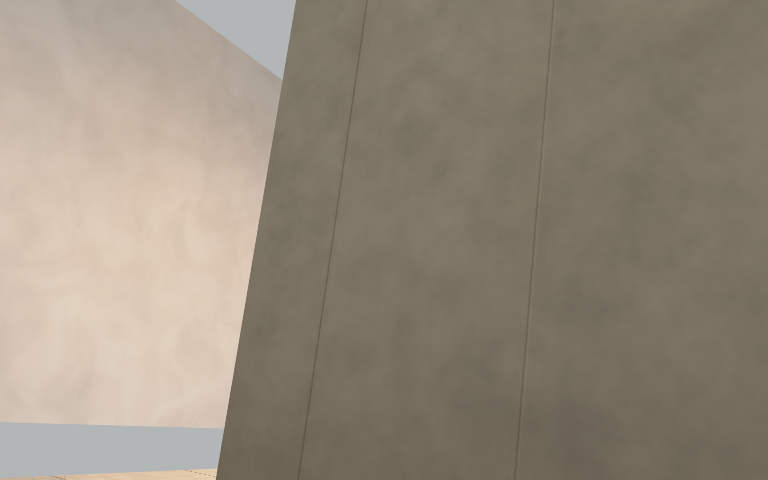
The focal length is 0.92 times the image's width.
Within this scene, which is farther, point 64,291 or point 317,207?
point 64,291

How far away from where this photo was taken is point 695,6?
1725 mm

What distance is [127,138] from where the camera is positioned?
4340 mm

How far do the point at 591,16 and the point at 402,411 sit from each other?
1.14 meters

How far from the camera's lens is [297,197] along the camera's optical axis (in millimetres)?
2161

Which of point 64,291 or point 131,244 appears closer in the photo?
point 64,291

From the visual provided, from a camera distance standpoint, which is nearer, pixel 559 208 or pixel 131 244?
pixel 559 208

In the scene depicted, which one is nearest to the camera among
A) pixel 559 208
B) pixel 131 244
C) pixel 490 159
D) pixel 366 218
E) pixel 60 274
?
pixel 559 208

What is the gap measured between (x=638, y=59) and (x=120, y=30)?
3473mm

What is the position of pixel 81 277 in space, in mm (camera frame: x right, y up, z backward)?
(-1737, -215, -4058)

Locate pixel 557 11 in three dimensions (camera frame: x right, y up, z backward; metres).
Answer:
(0.466, 0.614, -1.899)

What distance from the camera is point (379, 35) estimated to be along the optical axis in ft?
7.11

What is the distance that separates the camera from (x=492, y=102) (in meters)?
1.92

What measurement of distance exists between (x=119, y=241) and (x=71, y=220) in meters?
0.36

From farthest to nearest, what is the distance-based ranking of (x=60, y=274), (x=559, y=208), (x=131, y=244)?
(x=131, y=244)
(x=60, y=274)
(x=559, y=208)

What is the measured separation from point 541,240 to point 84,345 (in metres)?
3.20

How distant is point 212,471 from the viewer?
2.82 metres

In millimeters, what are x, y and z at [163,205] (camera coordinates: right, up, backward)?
(-1435, 225, -4600)

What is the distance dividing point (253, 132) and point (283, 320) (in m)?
3.55

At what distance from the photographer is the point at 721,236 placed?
1.57m

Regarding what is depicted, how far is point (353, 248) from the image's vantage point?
2.02m

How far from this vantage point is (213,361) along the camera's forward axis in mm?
5020

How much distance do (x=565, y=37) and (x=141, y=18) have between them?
336.0 centimetres
